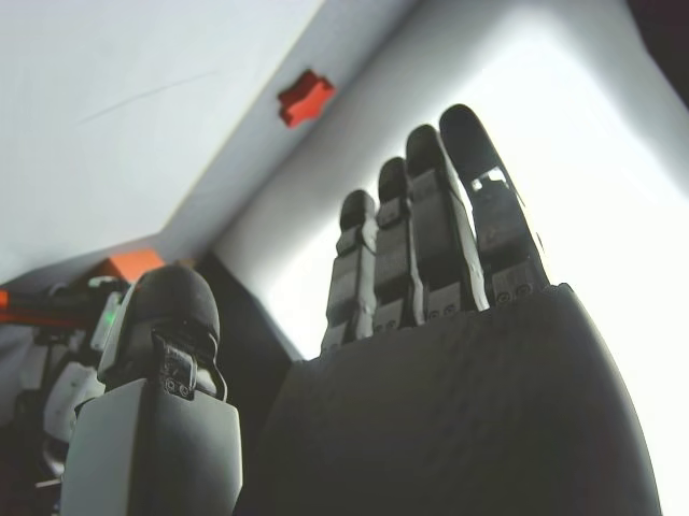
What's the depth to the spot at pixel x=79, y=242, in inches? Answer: 7.7 in
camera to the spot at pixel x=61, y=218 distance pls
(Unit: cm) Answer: 17.0 cm
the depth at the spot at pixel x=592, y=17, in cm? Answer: 24.2 cm
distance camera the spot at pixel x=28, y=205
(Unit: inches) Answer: 5.8 in
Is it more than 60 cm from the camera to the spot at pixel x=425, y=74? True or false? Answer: false
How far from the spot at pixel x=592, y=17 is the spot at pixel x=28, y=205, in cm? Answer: 37.2 cm
